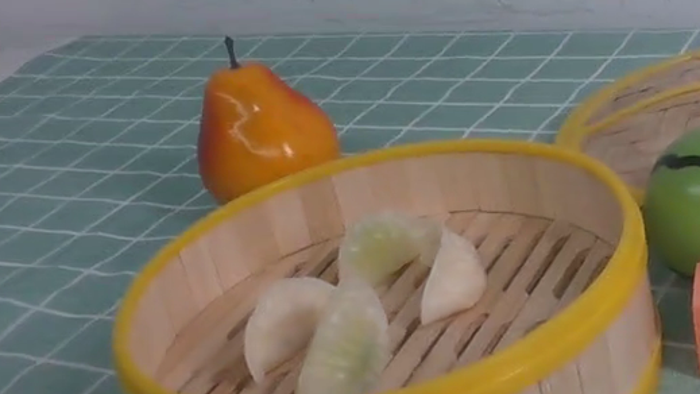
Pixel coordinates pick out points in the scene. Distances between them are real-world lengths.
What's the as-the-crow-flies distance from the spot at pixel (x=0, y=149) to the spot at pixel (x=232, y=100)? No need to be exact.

about 37 cm

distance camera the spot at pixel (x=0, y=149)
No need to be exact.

about 101 cm

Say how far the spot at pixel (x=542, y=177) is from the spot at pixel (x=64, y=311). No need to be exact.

about 30 cm

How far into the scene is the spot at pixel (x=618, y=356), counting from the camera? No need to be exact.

about 46 cm

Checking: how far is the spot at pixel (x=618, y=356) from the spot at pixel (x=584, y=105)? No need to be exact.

about 30 cm

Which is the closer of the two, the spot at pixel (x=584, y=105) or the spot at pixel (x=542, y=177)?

the spot at pixel (x=542, y=177)

